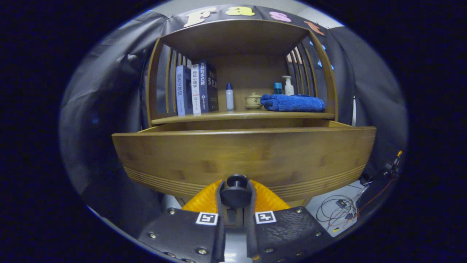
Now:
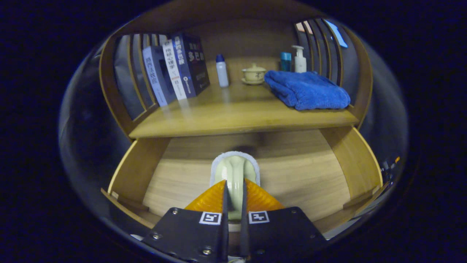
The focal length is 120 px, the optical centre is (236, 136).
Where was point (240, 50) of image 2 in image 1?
[244, 83]
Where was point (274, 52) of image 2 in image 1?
[269, 85]
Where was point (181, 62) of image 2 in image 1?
[202, 83]
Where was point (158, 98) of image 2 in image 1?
[178, 108]
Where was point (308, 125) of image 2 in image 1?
[287, 115]
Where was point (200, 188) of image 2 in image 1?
hidden
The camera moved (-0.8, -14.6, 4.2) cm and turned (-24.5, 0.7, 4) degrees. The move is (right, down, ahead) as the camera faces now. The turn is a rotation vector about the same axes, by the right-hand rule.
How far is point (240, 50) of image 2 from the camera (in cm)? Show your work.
In image 1: (244, 83)
Lens distortion: too large to triangulate
Estimated depth ≈ 33.5 cm
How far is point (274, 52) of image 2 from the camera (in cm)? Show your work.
In image 1: (269, 85)
Lens distortion: too large to triangulate
Estimated depth ≈ 33.0 cm
